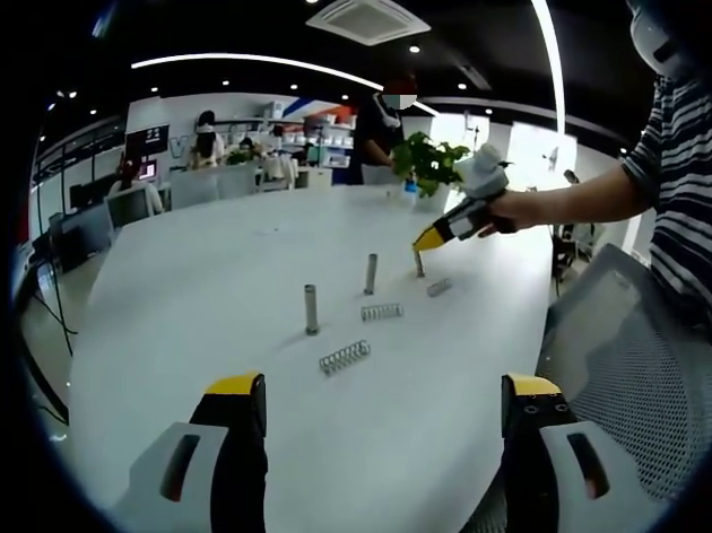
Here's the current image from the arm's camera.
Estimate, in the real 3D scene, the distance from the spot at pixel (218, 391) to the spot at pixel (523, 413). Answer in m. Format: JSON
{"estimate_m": 0.126}
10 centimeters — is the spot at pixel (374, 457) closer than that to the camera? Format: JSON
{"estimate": false}
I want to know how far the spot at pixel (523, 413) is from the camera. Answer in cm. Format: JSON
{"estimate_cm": 6.0}
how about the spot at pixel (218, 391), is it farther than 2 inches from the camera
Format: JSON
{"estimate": true}
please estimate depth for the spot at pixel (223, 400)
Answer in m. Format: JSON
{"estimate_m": 0.077}
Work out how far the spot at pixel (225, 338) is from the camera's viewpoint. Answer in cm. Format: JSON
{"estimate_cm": 23.2}
